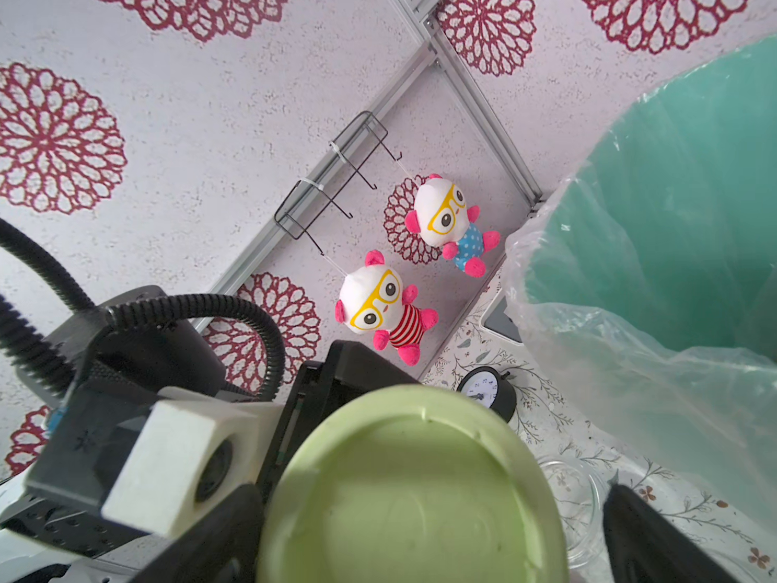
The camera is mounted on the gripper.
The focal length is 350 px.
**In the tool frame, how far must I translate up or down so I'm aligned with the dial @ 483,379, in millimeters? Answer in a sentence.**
The up/down offset of the dial @ 483,379 from the tool axis, in the gripper's frame, is 243 millimeters down.

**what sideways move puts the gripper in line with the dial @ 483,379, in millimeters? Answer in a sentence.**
Relative to the jaws, the side-to-side position of the dial @ 483,379 is 71 millimeters to the right.

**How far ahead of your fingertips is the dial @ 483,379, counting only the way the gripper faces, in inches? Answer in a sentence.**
The remaining forward travel before the fingers are even with the dial @ 483,379 is 14.6 inches.

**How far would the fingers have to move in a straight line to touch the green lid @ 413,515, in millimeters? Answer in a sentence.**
The green lid @ 413,515 sits 9 millimeters from the gripper's fingertips.

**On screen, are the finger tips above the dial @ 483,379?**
No.

